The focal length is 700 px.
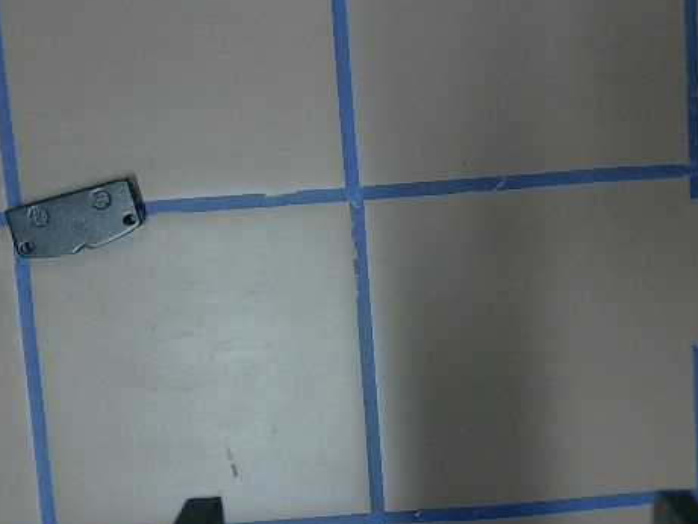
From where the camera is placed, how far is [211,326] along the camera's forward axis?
0.511 meters

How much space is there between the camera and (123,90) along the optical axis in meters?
0.497

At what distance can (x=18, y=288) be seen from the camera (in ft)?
1.683

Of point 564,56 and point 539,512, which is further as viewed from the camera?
point 539,512

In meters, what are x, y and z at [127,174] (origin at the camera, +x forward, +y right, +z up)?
(0.503, -0.156, 0.062)

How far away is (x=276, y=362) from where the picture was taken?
1.680ft

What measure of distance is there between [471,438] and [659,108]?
0.892 ft

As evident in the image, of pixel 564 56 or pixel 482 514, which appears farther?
pixel 482 514

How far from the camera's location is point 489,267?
500 millimetres

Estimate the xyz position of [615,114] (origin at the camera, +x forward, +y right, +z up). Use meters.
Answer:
(0.487, 0.188, 0.104)

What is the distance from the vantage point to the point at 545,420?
0.509 metres

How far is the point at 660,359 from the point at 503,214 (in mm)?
157

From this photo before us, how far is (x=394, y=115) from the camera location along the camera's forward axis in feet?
1.616

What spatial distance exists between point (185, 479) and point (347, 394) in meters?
0.135

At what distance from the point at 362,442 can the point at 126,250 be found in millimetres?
220

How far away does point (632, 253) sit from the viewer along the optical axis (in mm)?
496

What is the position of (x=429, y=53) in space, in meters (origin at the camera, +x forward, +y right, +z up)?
(0.488, 0.056, 0.146)

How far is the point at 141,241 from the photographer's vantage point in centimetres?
50.7

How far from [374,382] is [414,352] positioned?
3.6cm

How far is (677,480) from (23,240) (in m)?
0.502
